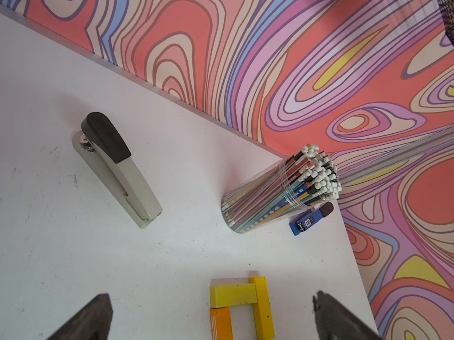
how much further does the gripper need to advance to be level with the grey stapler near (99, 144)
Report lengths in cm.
18.7 centimetres more.
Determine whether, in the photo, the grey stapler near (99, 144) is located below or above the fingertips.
The grey stapler near (99, 144) appears above the fingertips in the photo.
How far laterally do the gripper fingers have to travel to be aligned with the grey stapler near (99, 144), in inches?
Should be 5.3 inches left.
